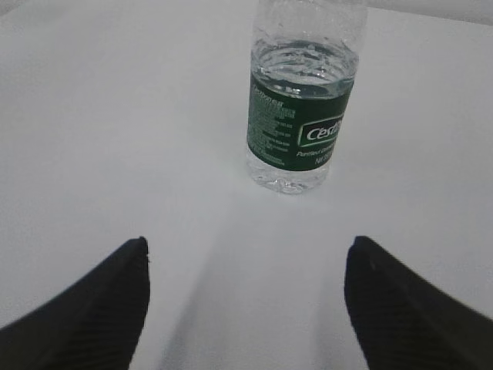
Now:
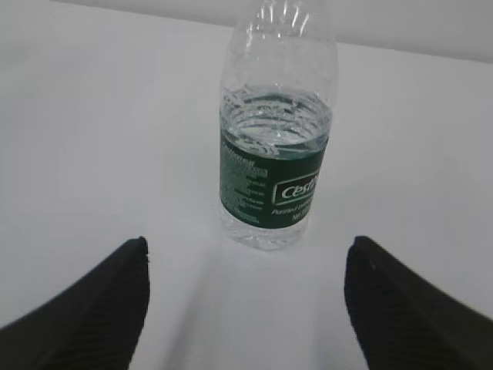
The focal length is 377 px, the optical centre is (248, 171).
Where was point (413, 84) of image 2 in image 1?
[438, 48]
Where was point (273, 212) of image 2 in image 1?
[298, 154]
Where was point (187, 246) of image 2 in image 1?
[216, 187]
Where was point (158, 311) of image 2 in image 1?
[191, 240]
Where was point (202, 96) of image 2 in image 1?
[228, 56]
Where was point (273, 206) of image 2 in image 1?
[298, 147]
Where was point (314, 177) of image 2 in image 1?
[338, 121]
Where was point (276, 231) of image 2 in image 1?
[300, 174]
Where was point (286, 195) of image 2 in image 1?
[311, 137]
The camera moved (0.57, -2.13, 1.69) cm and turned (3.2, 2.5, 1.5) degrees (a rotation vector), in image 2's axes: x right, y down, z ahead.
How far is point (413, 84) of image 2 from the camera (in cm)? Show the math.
Same point in image 1: (438, 48)
Lens distortion: small
Without the rotation = (438, 48) rotated by (-3.2, -2.5, -1.5) degrees = (412, 69)
Shift in y = 69 - 84 = -15 px
Pixels from centre = 69 - 171 = -102 px
Depth = (focal length · move down - pixels from centre · move ahead) / shift = (377 · (-2.13) - (-102) · 1.69) / (-15) = (-803.01 - (-172.38)) / (-15) = -630.63 / (-15) = 42.0 cm
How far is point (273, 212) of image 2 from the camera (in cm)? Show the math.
Same point in image 1: (298, 154)
Lens distortion: small
Without the rotation = (298, 154) rotated by (-3.2, -2.5, -1.5) degrees = (281, 174)
Shift in y = 174 - 212 = -38 px
Pixels from centre = 174 - 171 = 3 px
Depth = (focal length · move down - pixels from centre · move ahead) / shift = (377 · (-2.13) - 3 · 1.69) / (-38) = (-803.01 - 5.07) / (-38) = -808.08 / (-38) = 21.3 cm
